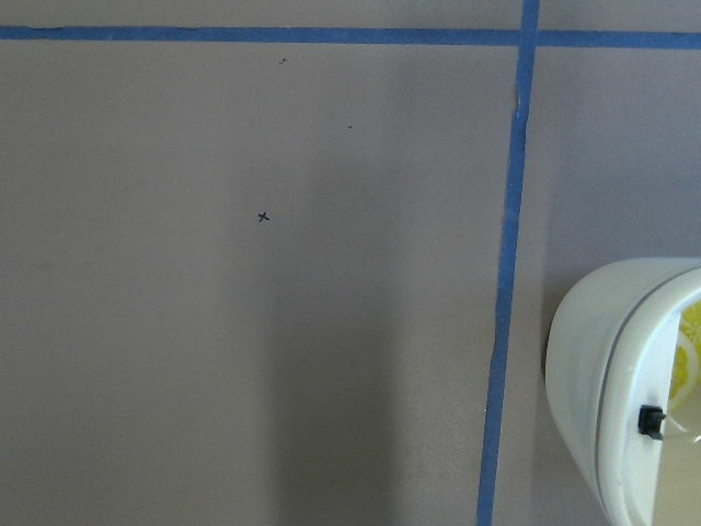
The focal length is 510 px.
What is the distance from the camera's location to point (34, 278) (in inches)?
14.92

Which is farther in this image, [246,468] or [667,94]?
[246,468]

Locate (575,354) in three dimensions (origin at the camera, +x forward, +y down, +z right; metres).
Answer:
(0.258, 0.048, 0.114)

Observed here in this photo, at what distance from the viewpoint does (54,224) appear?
374mm

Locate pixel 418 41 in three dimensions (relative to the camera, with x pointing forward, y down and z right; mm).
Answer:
(332, -144, 44)

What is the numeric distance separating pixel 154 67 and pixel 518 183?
0.865 ft

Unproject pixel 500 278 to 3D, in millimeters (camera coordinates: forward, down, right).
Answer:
(332, 12, 97)

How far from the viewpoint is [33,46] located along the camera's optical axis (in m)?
0.37

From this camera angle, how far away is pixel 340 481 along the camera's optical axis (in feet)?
1.16

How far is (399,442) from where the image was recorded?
13.67 inches

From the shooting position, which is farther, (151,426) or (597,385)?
(151,426)

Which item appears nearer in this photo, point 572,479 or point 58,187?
point 572,479

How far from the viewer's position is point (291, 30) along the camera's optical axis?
34.4cm

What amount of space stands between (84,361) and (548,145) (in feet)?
1.18

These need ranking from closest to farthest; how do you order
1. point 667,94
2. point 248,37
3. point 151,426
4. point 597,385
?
point 597,385 → point 667,94 → point 248,37 → point 151,426

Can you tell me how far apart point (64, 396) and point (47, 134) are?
19.5 centimetres

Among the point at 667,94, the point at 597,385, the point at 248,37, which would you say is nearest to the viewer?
the point at 597,385

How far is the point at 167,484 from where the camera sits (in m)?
0.37

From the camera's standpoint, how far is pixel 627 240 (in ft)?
1.05

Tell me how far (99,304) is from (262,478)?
0.571 ft

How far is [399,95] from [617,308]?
0.632ft

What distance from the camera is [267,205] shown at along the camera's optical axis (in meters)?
0.35

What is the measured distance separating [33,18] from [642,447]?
0.46m
